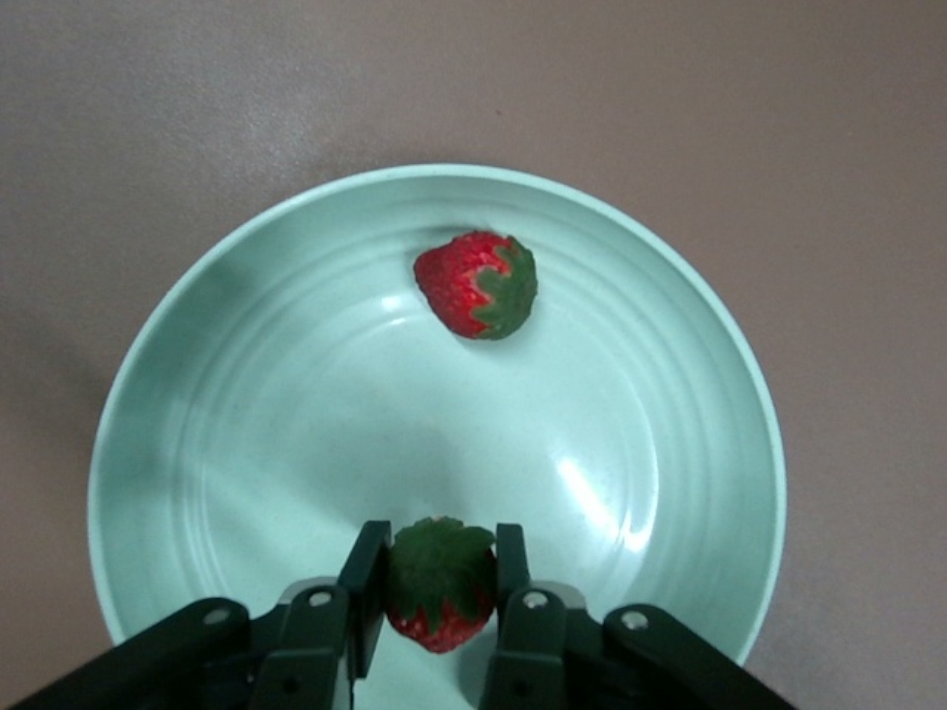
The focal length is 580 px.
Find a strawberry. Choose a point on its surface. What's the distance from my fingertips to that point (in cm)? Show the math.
Where the fingertips would meet: pixel (442, 578), depth ≈ 16.4 cm
Strawberry: pixel (440, 604), depth ≈ 13.3 cm
Forward = object depth − fingertip depth = 13.3 − 16.4 = -3.1 cm
Right of the fingertips ≈ 0.1 cm
Down from the fingertips ≈ -0.6 cm
Straight-line distance = √(forward² + right² + down²) = √((-3.1)² + 0.1² + (-0.6)²) = 3.2 cm
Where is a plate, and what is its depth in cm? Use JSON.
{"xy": [194, 445], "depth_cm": 17.4}
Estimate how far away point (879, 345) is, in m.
0.196
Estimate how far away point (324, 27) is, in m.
0.177
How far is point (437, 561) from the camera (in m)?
0.138
